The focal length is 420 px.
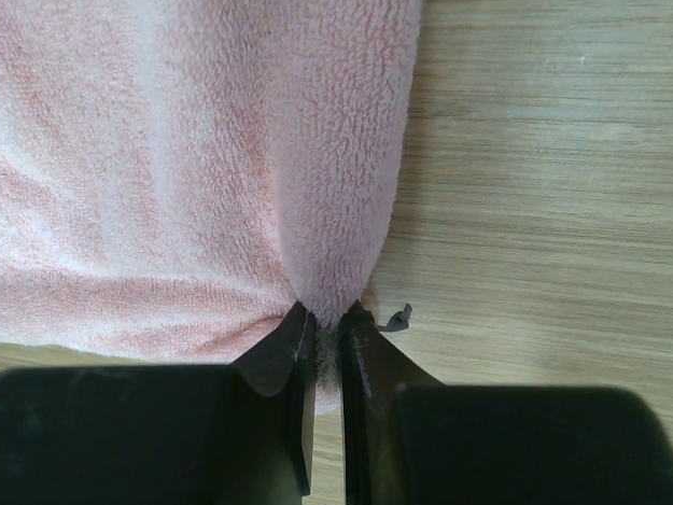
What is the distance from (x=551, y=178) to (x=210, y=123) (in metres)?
0.107

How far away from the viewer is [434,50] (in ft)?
0.356

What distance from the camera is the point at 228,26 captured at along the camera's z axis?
0.122 metres

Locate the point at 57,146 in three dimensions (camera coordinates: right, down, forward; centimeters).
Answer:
(-10.2, -3.9, 15.2)

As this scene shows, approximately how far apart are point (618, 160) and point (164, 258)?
0.524 feet

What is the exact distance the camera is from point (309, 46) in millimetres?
119

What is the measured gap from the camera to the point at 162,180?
0.500ft

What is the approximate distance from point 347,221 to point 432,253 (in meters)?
0.031

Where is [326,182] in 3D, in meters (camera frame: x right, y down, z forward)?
(-0.003, -0.023, 0.137)

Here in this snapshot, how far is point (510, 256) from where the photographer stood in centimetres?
13.6

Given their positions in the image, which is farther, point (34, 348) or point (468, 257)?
point (34, 348)

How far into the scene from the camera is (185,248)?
6.49 inches

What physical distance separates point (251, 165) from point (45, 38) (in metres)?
0.074

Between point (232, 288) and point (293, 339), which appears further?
point (232, 288)

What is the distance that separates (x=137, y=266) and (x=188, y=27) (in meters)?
0.098

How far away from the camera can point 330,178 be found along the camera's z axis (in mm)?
136

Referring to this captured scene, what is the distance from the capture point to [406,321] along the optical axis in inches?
6.26

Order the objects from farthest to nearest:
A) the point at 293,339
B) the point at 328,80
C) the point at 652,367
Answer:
the point at 652,367
the point at 328,80
the point at 293,339

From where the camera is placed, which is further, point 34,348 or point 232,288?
point 34,348

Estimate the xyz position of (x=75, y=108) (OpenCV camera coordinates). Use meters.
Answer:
(-0.090, -0.050, 0.144)

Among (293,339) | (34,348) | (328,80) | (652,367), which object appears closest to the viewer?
(293,339)

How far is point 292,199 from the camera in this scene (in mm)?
145
